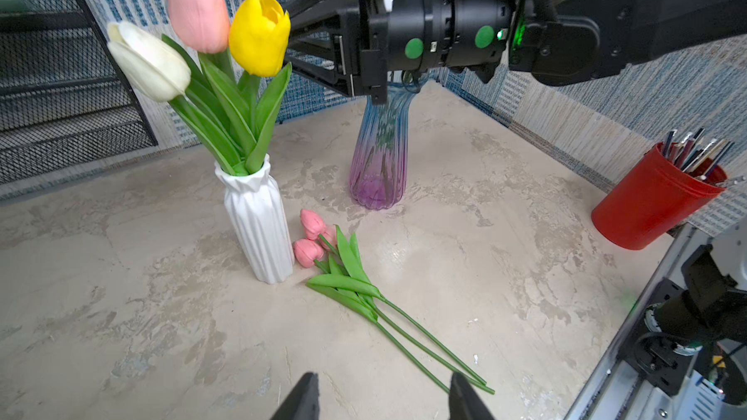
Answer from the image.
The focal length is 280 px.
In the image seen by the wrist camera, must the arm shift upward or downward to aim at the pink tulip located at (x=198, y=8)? up
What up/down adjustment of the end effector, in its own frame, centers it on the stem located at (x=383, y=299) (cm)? down by 16.6
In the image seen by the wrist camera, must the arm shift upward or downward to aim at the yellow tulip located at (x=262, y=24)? up
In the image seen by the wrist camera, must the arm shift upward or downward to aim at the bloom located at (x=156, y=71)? up
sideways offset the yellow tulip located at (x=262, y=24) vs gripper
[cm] left by 7.3
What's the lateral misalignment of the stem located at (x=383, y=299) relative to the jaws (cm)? left by 0.3
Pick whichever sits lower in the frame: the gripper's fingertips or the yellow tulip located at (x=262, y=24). the gripper's fingertips
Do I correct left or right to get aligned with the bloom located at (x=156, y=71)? left
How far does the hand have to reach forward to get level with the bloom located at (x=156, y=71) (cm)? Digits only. 12.7
